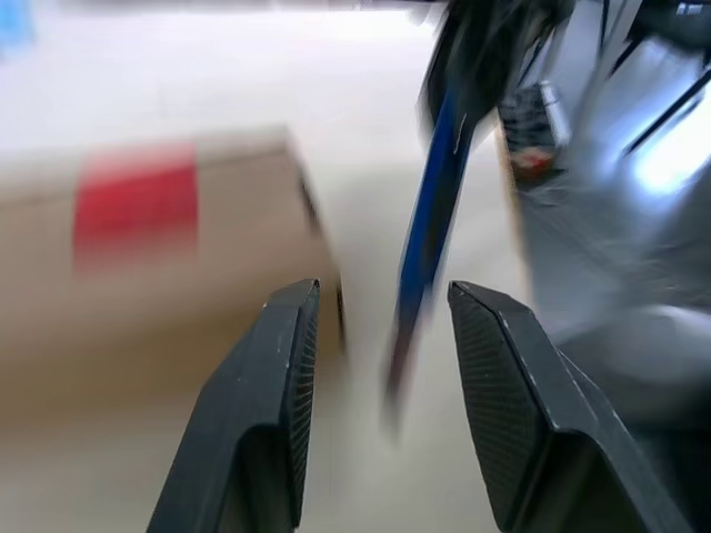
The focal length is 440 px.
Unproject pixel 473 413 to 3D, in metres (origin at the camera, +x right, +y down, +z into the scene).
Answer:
(0.023, 0.029, 0.086)

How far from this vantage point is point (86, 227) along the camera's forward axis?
0.181m

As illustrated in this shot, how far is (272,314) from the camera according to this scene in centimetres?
7.7

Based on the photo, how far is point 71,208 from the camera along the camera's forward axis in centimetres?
19.0

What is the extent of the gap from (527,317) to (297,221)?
11.4 cm

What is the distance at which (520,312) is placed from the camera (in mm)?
76

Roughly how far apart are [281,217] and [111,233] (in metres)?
0.070

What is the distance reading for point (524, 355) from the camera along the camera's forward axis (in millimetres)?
66

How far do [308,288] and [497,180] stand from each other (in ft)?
0.804

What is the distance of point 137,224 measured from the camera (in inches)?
7.09

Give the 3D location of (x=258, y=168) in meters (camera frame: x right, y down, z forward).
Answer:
(-0.043, -0.045, 0.196)

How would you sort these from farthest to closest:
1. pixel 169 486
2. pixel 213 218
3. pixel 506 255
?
1. pixel 506 255
2. pixel 213 218
3. pixel 169 486

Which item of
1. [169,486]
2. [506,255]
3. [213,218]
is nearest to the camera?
[169,486]

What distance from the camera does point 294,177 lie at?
190 mm

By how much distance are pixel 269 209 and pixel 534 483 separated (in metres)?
0.142

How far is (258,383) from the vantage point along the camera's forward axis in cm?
6.4

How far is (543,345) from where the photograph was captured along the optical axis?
0.227ft

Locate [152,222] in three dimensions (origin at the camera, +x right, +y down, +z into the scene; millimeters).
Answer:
(-83, -19, 180)

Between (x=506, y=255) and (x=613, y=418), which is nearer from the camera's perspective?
(x=613, y=418)

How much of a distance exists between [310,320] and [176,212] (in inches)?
4.84

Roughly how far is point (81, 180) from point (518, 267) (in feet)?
0.740
